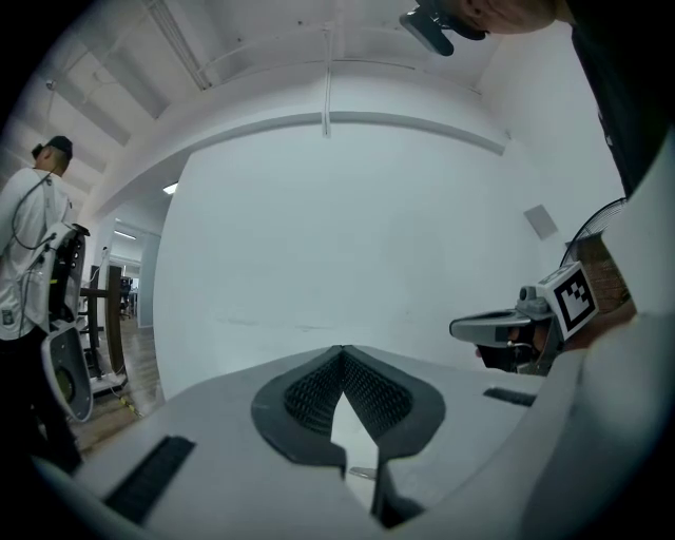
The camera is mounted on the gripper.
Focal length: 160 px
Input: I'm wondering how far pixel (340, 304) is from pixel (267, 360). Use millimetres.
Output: 387 mm
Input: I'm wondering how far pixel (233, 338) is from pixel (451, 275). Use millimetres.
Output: 982 mm
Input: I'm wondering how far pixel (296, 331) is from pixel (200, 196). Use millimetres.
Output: 930 mm
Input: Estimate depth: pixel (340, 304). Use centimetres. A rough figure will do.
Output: 60 cm
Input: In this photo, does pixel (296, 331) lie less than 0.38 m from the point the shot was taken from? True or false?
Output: False
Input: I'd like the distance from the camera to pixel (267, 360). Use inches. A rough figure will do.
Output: 23 in
